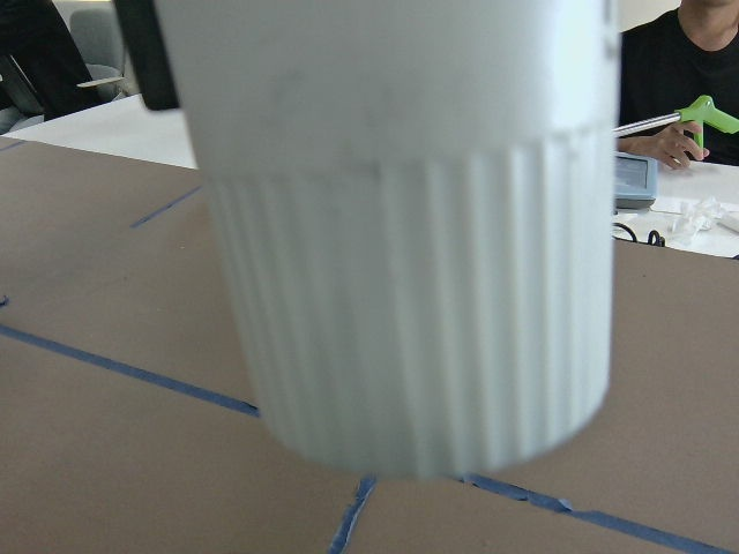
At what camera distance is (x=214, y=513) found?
32.6 cm

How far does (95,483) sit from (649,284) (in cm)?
53.1

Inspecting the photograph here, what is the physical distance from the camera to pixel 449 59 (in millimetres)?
79

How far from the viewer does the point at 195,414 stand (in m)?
0.394

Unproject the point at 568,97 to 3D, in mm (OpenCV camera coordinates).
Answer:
(32, -29, 88)

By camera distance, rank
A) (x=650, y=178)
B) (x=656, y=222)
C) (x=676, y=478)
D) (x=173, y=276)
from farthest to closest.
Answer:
(x=650, y=178)
(x=656, y=222)
(x=173, y=276)
(x=676, y=478)

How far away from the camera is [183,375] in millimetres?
430

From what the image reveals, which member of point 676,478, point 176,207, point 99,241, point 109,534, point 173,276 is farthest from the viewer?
point 176,207

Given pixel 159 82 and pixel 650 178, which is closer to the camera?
pixel 159 82

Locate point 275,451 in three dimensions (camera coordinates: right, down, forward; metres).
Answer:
(-0.065, 0.121, 0.366)

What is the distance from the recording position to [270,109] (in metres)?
0.083

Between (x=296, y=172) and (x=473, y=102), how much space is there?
0.097ft

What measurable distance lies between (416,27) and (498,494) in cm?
32.6

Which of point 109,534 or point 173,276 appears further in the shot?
point 173,276

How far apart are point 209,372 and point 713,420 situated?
389 millimetres

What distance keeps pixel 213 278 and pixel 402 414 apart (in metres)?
0.491

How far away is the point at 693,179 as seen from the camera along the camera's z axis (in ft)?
3.590

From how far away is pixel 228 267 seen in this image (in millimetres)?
104

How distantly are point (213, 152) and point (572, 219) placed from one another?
0.210ft

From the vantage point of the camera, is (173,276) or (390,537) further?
(173,276)

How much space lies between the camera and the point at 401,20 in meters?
0.076

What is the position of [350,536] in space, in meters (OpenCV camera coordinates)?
(-0.012, 0.154, 0.315)

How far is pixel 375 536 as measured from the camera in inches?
12.40
